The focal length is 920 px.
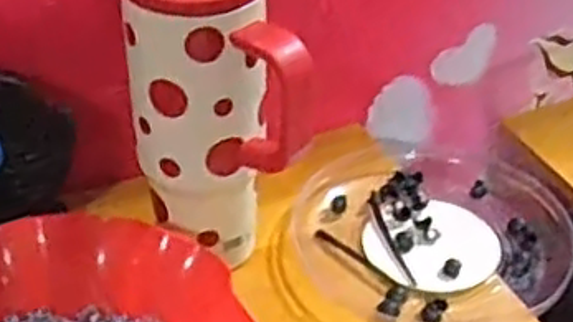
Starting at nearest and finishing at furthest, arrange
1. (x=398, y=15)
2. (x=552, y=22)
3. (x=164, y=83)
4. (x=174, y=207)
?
(x=164, y=83) → (x=174, y=207) → (x=398, y=15) → (x=552, y=22)

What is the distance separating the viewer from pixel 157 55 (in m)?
0.55

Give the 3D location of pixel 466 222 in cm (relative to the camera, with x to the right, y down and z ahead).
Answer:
(13.5, 4.6, 68.8)

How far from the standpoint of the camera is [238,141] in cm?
57.4

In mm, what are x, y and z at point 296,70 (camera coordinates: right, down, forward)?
(6, -51, 524)

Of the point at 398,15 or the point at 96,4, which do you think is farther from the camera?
the point at 398,15

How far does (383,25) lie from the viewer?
767 mm

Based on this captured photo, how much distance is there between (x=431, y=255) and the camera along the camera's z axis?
0.66m

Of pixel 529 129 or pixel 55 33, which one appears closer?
pixel 55 33

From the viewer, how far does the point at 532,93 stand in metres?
0.89

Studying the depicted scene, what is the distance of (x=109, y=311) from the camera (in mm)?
589

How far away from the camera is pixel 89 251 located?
1.949ft

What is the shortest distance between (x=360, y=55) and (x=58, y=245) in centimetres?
30.6

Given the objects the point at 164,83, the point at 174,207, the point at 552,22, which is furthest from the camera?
the point at 552,22

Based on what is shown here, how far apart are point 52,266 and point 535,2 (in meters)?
0.48

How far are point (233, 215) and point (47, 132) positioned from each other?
0.444 ft

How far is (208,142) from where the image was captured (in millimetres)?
575

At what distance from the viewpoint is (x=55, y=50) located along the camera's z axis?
0.65 meters

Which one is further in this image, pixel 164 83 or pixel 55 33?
pixel 55 33

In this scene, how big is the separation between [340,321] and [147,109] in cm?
18.7

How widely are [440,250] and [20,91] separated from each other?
1.014 feet

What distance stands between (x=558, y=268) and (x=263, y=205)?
0.740 ft

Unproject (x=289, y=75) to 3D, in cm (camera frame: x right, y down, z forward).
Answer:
(0.2, -4.8, 52.1)
